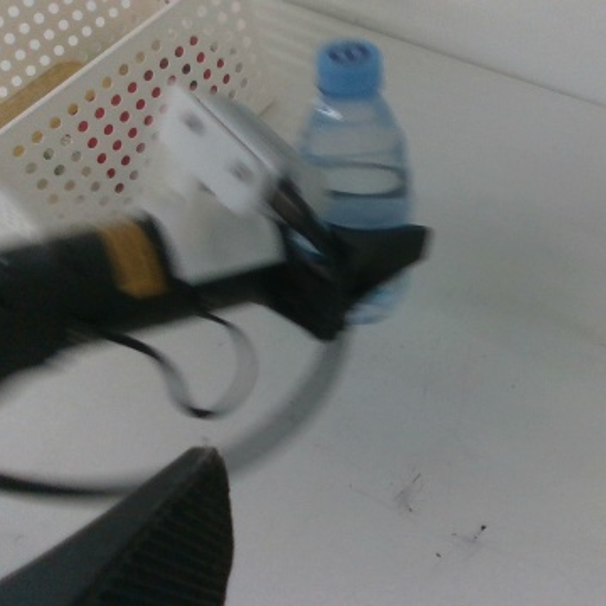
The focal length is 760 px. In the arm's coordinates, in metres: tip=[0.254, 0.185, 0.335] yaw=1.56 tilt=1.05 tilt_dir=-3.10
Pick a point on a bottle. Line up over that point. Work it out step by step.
Bottle: pixel (349, 145)
Spot straight below the gripper: below the image
Error right in the image ~ -0.051 m
Error up in the image ~ 0.243 m
Image right, in the arm's axes = (cos(yaw), sin(yaw)) = (cos(1.56), sin(1.56)) = (0.011, 1.000)
Image up, in the arm's axes = (-sin(yaw), cos(yaw)) = (-1.000, 0.011)
Move = error right * image right + error up * image up = -0.051 * (0.011, 1.000) + 0.243 * (-1.000, 0.011) = (-0.244, -0.048) m
Goal = tip + move = (0.254, 0.185) + (-0.244, -0.048) = (0.010, 0.137) m
Length of the move = sqrt((-0.244)**2 + (-0.048)**2) = 0.249 m
Lined up before the move (within 0.02 m)? 0.249 >= 0.02, so no
